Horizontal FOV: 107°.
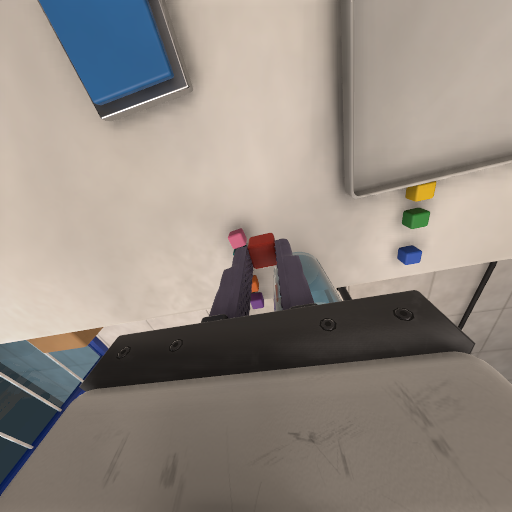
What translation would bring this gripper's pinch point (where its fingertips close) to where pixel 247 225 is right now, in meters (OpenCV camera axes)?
(-0.019, -0.044, 0.129)

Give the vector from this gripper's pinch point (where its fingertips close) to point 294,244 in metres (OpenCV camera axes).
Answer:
(0.055, -0.016, 0.143)

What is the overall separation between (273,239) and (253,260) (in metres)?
0.023

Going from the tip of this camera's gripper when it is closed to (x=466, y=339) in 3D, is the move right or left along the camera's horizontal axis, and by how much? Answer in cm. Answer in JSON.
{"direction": "right", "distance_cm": 4.3}

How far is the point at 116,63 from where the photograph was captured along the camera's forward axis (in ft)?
0.578

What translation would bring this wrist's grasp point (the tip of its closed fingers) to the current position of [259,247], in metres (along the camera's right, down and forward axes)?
(-0.004, -0.005, -0.009)

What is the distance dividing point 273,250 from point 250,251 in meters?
0.018

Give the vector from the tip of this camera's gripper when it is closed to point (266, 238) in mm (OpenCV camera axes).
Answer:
(2, -12, -3)

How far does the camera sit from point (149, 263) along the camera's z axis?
323 mm

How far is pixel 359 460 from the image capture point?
31 mm

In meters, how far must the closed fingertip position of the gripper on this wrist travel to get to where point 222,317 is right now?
0.079

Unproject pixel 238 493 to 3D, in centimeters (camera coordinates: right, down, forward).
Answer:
(-0.3, 4.0, 3.2)

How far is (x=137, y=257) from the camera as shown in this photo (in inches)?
12.49

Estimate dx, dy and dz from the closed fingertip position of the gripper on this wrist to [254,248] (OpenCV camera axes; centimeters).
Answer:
(-0.7, -0.4, -0.8)

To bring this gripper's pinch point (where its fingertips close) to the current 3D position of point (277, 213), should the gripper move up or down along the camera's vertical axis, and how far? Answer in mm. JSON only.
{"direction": "up", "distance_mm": 60}

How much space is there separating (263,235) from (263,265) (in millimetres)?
25

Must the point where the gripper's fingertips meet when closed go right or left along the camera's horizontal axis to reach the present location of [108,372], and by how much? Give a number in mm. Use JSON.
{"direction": "left", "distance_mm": 54}

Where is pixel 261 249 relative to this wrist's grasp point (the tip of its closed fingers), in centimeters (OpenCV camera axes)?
(-0.2, -0.3, -0.9)

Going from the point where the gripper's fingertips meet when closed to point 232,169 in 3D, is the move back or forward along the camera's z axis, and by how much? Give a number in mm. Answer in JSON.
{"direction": "forward", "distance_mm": 92}

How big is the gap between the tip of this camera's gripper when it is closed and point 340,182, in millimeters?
172
